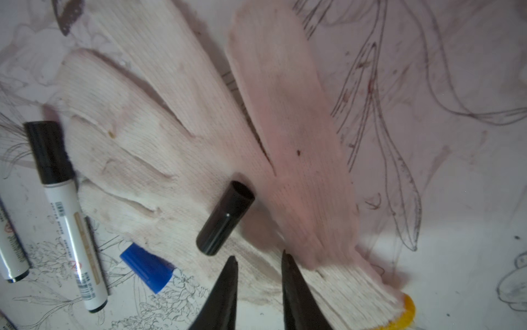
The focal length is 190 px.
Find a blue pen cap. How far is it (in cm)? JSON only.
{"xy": [147, 266], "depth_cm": 12.2}
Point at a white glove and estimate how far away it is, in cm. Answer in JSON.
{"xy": [160, 160], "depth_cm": 9.9}
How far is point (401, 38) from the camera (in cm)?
7.0
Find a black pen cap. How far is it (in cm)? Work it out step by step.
Position in the image: (225, 218)
Opposite edges: (202, 253), (246, 185)
Span in the image = √((246 - 202)² + (253 - 185)²) = 81 px
Actual span ≈ 3.9 cm
Depth = focal length · actual span / span in the image = 190 · 3.9 / 81 = 9.1 cm
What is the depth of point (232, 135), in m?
0.09
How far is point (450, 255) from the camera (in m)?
0.09
